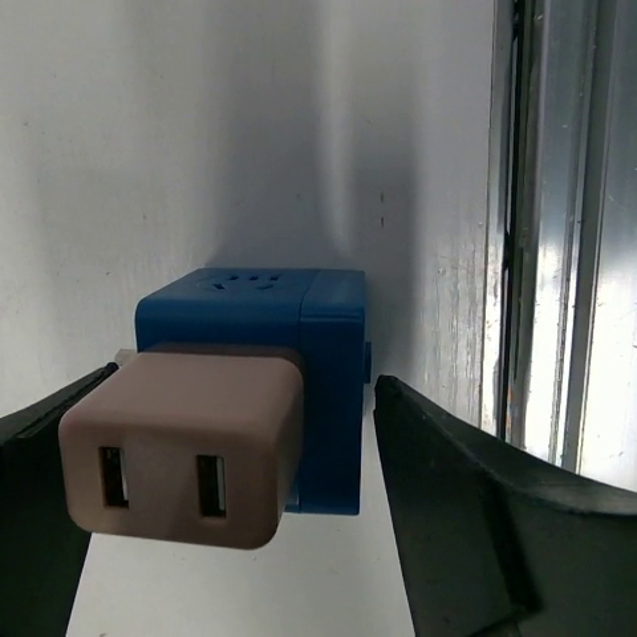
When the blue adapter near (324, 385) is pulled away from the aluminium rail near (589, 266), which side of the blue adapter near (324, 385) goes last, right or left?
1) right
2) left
1)

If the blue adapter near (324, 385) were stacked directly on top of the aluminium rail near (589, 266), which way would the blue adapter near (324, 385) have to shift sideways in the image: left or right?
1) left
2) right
2)

